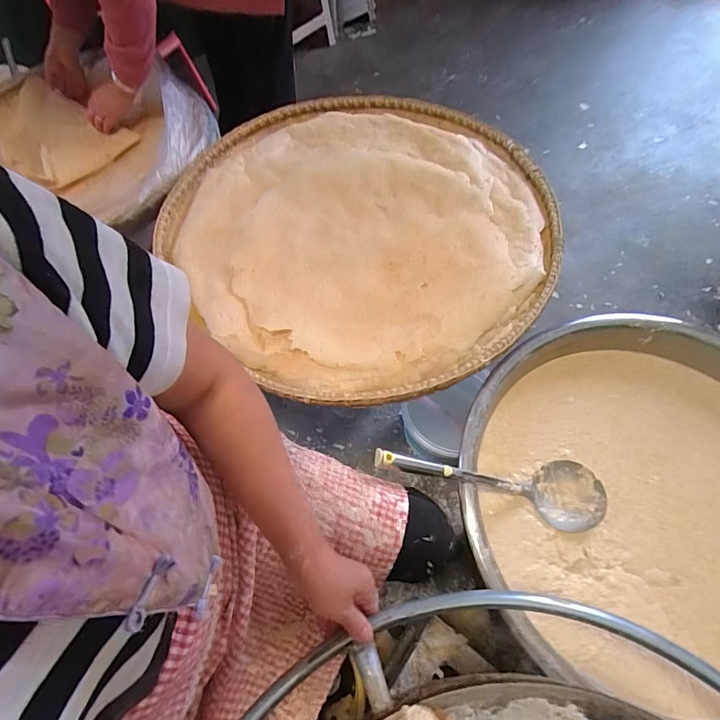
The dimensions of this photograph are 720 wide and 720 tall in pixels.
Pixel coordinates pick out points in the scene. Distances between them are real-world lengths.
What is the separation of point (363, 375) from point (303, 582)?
13.61 inches

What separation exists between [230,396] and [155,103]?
1.02 metres

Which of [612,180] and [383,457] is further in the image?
[612,180]

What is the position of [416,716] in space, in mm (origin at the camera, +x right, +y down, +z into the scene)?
(48, 304, 346)

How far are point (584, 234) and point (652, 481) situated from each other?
853mm

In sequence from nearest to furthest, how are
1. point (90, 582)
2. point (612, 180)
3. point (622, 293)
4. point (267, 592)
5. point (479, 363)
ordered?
point (90, 582) → point (267, 592) → point (479, 363) → point (622, 293) → point (612, 180)

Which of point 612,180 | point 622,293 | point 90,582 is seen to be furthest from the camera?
point 612,180

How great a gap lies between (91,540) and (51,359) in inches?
3.55

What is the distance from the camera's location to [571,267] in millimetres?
1192

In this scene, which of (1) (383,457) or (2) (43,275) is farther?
(1) (383,457)

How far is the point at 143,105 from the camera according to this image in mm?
1055

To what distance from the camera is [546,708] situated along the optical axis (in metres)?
0.36

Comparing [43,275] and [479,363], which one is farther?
[479,363]

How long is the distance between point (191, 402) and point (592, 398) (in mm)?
659

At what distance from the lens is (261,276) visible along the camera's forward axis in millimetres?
789

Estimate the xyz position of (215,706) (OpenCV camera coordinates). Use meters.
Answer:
(-0.169, 0.407, 0.476)

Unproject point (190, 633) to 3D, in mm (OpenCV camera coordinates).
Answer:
(-152, 245, 364)

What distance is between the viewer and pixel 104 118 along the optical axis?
1121 millimetres

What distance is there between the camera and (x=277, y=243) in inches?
33.01

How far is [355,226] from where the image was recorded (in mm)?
837

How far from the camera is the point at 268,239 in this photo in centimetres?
84.8

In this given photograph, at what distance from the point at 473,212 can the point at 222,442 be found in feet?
2.19

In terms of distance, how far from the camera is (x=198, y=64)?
6.081 feet
